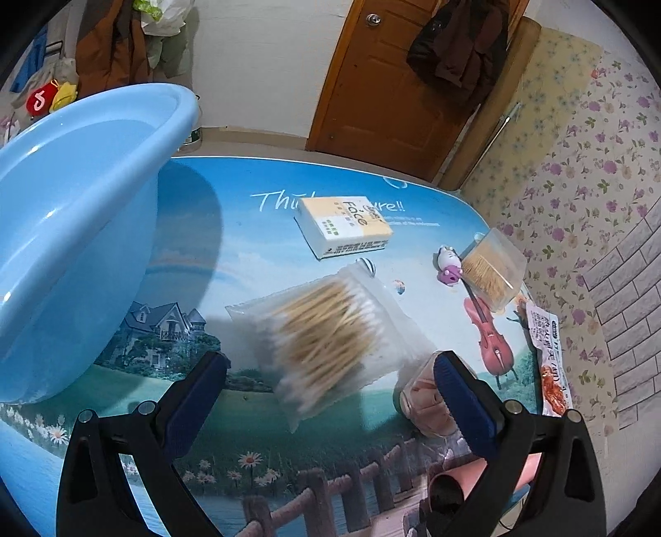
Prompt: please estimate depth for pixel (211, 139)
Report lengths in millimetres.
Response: 1234 mm

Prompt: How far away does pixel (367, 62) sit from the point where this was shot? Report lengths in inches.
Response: 37.8 in

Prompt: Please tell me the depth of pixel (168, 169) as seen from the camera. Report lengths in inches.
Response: 7.9 in

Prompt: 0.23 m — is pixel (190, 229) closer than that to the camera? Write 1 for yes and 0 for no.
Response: 1

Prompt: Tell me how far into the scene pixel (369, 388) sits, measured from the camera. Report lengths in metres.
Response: 0.132 m

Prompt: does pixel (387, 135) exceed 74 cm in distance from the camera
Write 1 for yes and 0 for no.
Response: 1

